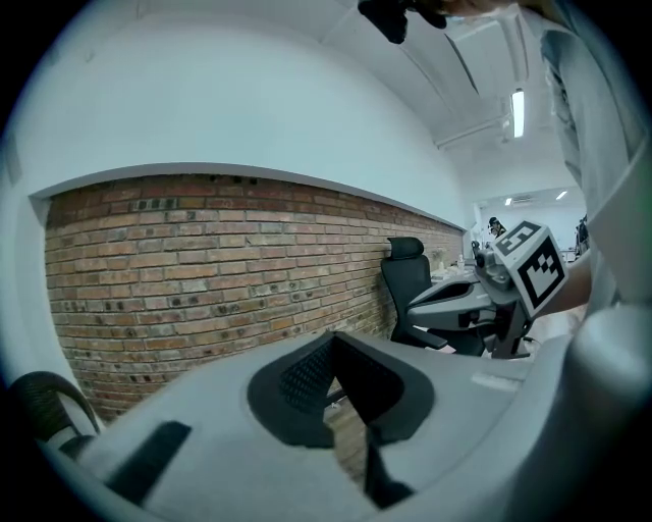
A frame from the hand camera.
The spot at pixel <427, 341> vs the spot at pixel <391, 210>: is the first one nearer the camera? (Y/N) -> Y.
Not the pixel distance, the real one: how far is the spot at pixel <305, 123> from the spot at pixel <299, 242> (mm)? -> 636 mm.
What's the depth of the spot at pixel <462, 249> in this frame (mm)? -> 2984 mm.
